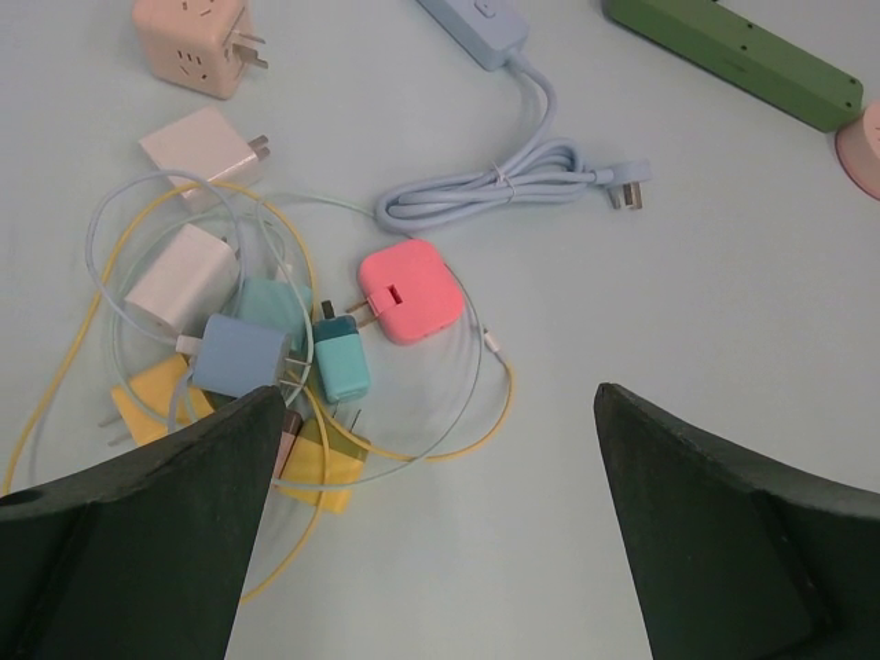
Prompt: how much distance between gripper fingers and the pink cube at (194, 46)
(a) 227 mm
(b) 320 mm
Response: (b)

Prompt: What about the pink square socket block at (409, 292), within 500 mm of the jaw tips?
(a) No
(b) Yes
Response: (b)

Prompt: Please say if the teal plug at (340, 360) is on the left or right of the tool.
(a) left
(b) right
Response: (a)

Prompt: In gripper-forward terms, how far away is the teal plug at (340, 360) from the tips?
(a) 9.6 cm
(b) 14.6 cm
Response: (a)

